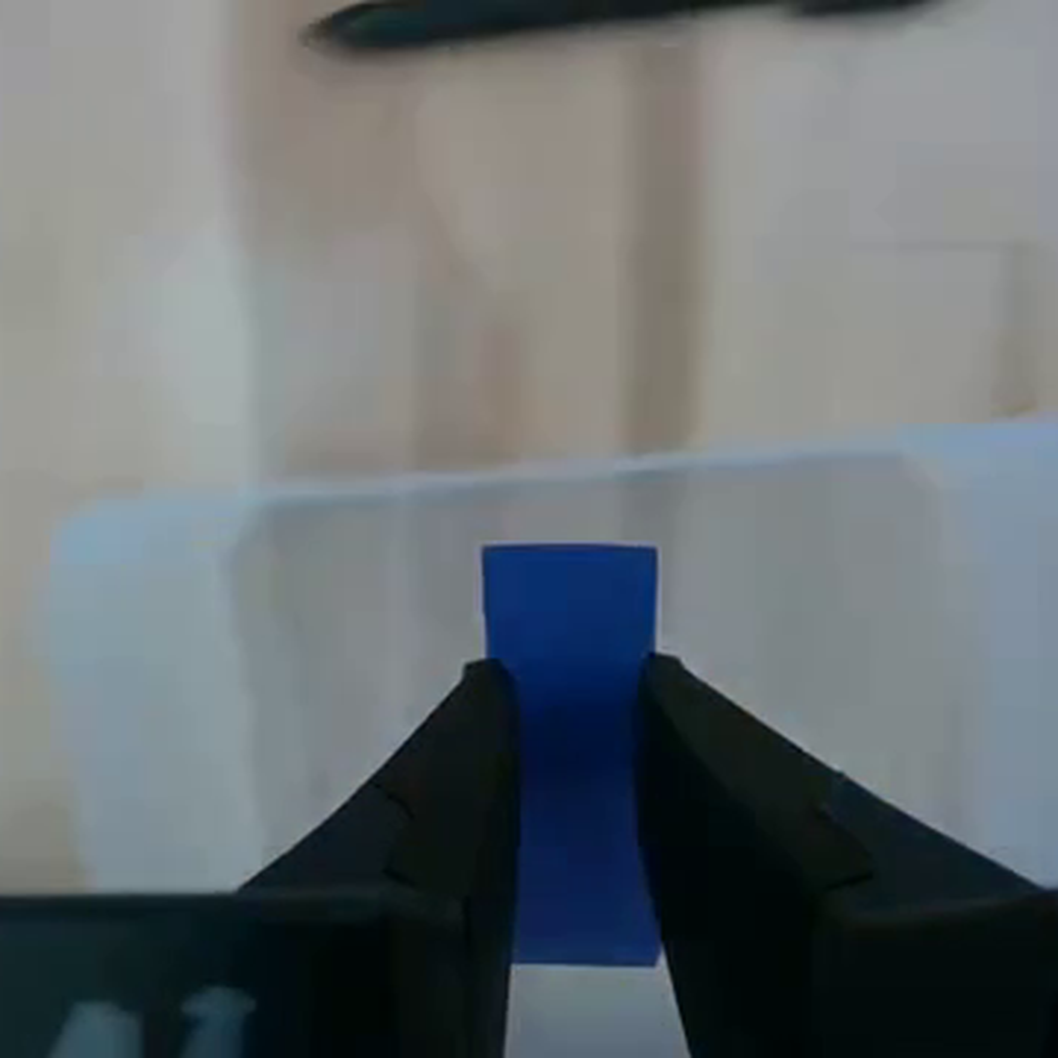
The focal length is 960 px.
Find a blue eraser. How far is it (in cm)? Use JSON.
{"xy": [568, 589], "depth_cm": 9.6}
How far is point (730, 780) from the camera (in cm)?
7.4
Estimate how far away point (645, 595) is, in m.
0.10
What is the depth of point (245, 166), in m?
0.21
